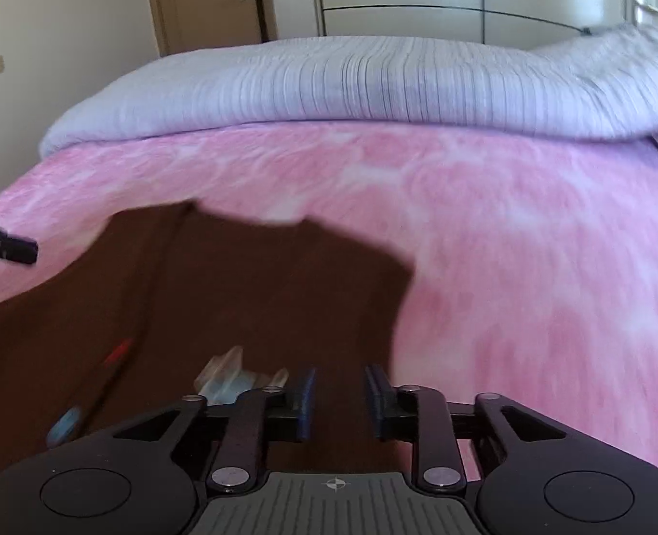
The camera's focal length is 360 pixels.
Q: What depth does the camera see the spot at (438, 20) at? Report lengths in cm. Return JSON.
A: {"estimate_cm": 136.2}
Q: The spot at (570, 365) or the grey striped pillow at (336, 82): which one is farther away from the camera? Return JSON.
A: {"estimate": "grey striped pillow at (336, 82)"}
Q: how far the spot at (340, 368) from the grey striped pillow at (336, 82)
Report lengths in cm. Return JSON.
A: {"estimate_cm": 42.5}
